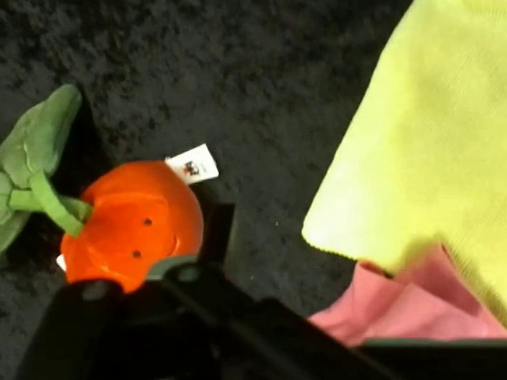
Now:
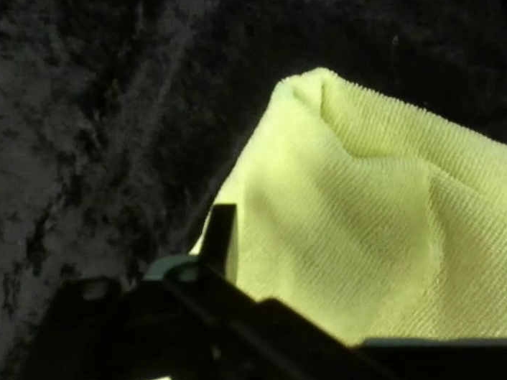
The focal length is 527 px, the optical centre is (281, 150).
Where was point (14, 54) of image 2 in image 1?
out of view
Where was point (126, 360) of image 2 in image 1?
on the gripper
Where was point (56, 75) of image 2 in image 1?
out of view
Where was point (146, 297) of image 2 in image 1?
on the gripper
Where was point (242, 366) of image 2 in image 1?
on the gripper
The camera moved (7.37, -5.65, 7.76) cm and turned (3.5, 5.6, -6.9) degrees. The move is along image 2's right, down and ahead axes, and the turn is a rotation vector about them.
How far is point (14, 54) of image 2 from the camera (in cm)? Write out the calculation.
Match in image 1: out of view, so can't triangulate
Estimated depth: about 22.4 cm
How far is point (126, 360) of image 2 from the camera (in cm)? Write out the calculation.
Match in image 1: it moves with the camera, so can't triangulate
Estimated depth: about 10.9 cm
